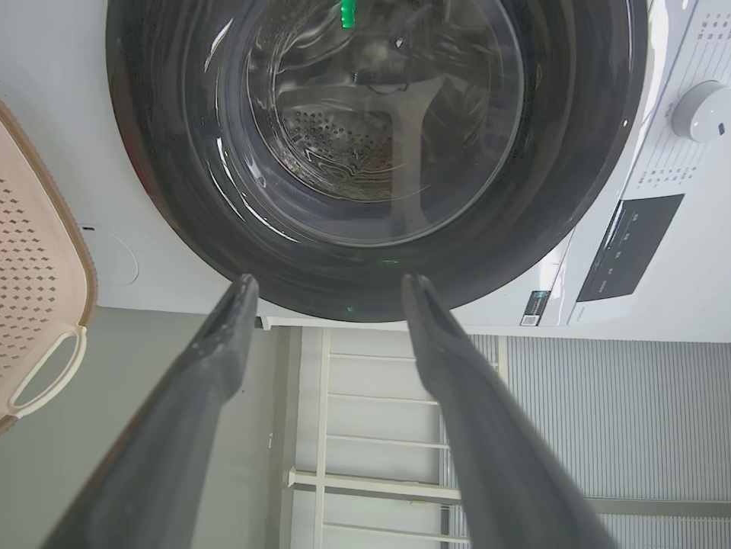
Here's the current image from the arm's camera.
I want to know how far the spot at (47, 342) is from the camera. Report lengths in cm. 41.2 centimeters
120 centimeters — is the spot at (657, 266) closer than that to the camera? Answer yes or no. yes
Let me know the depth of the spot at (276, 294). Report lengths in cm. 48.5 centimeters
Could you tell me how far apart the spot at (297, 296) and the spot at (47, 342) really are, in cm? 30.6 centimeters
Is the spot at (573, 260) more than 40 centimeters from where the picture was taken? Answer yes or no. yes
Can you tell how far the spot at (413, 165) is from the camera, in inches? 18.0 inches
